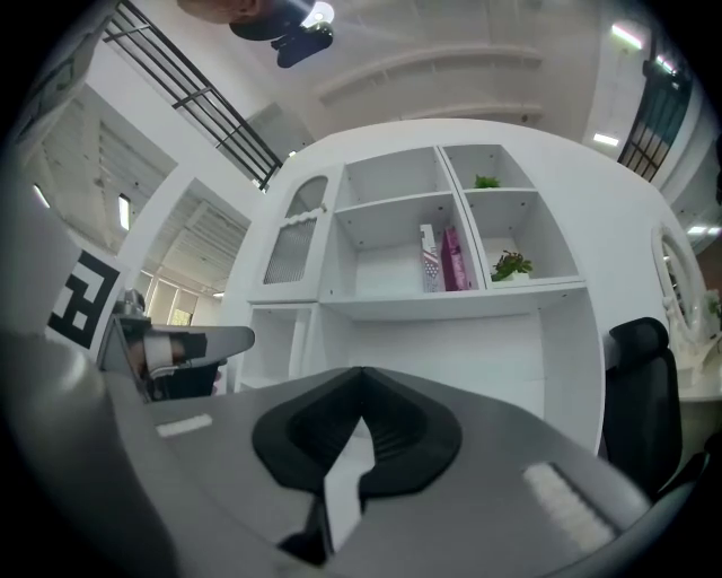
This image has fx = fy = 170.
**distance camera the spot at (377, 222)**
23.4 inches

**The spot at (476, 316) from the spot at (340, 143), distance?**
85.6 inches

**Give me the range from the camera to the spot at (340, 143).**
64.3 inches

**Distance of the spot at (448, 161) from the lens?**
19.5 inches

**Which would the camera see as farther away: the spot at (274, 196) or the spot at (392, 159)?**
the spot at (274, 196)

